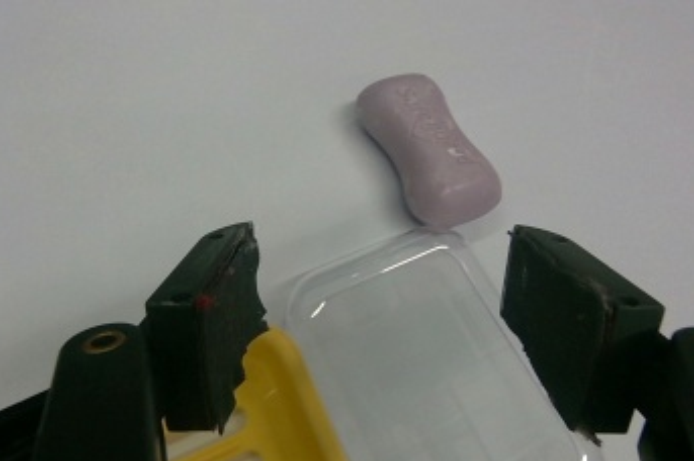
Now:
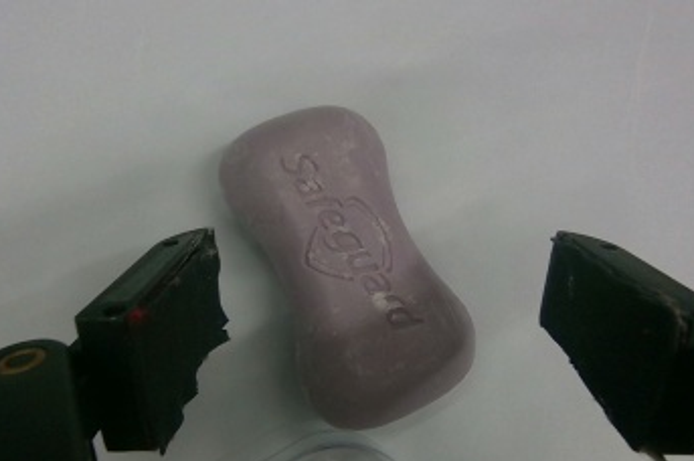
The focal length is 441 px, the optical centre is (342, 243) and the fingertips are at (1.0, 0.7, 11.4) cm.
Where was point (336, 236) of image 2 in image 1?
[427, 124]
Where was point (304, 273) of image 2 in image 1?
[410, 142]
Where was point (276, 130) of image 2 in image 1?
[391, 79]
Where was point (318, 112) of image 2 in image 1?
[411, 74]
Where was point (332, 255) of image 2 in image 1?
[425, 132]
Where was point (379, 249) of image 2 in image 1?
[449, 130]
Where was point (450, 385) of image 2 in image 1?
[491, 203]
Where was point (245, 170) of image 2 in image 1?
[376, 96]
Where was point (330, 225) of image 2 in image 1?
[423, 119]
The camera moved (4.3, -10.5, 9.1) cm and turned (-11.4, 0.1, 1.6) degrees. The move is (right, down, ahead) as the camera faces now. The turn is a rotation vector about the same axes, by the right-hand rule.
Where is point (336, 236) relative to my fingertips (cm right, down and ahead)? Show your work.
Same point in image 1: (427, 124)
Lens distortion: small
With the camera's turn undone = (427, 124) rotated by (11.4, -0.1, -1.6) degrees = (428, 21)
Parallax in y = 21 - 236 = -215 px
Pixels from centre = 21 - 243 = -222 px
Depth = (focal length * move down - pixels from centre * move ahead) / parallax = (441 * (-10.5) - (-222) * 9.1) / (-215) = (-4630.5 - (-2020.2)) / (-215) = -2610.3 / (-215) = 12.1 cm
Right of the camera = (x - centre x) * depth / focal length = (336 - 342) * 12.1 / 441 = -0.2 cm
Down from the camera = (y - centre y) * depth / focal length = (236 - 243) * 12.1 / 441 = -0.2 cm
From the fingertips = (right, down, depth) - fingertips = (-0.2, -0.2, 12.1) - (1.0, 0.7, 11.4) = (-1.2, -0.9, 0.7) cm
Would the fingertips close on that exact spot? maybe
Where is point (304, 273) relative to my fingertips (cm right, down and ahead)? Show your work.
Same point in image 1: (410, 142)
Lens distortion: small
With the camera's turn undone = (410, 142) rotated by (11.4, -0.1, -1.6) degrees = (410, 42)
Parallax in y = 42 - 273 = -231 px
Pixels from centre = 42 - 243 = -201 px
Depth = (focal length * move down - pixels from centre * move ahead) / parallax = (441 * (-10.5) - (-201) * 9.1) / (-231) = (-4630.5 - (-1829.1)) / (-231) = -2801.4 / (-231) = 12.1 cm
Right of the camera = (x - centre x) * depth / focal length = (304 - 342) * 12.1 / 441 = -1.0 cm
Down from the camera = (y - centre y) * depth / focal length = (273 - 243) * 12.1 / 441 = 0.8 cm
From the fingertips = (right, down, depth) - fingertips = (-1.0, 0.8, 12.1) - (1.0, 0.7, 11.4) = (-2.0, 0.1, 0.7) cm
Would the fingertips close on that exact spot? maybe
